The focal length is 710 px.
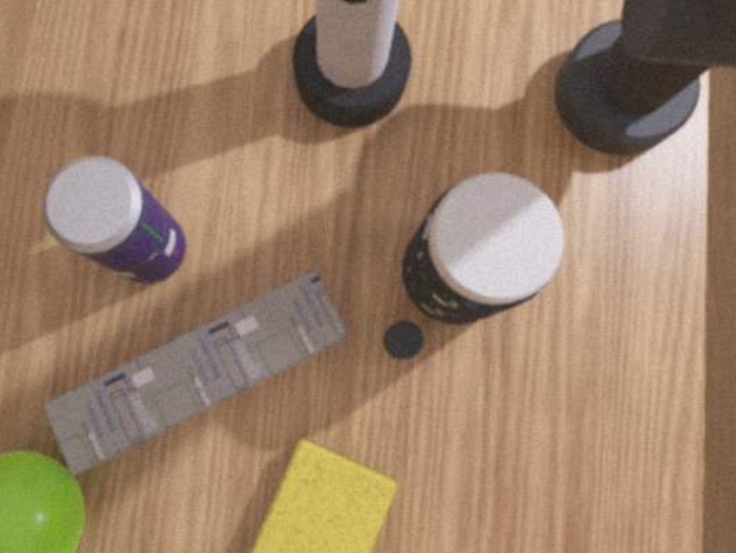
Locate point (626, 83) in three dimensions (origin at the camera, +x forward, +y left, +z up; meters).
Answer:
(0.465, -0.166, 0.125)

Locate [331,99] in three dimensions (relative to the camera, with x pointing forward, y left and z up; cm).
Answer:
(48.4, 2.5, 12.2)

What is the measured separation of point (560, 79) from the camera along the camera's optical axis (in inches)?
20.25

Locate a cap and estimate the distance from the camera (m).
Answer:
(403, 339), 0.479 m

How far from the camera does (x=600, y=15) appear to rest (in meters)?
0.542

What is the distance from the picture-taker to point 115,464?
18.70 inches

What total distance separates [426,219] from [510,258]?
5.1 centimetres

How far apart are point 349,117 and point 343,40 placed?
0.265ft

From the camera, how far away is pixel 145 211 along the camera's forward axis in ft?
1.244

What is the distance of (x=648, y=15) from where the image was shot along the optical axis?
39.0 centimetres

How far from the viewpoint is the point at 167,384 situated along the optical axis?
0.447 m

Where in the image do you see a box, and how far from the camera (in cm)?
(195, 373), 44.9 cm

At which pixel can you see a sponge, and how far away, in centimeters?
(314, 542), 45.2 centimeters

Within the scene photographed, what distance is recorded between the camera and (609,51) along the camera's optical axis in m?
0.476

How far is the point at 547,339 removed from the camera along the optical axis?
1.655 ft

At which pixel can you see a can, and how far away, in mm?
(113, 219), 364 mm
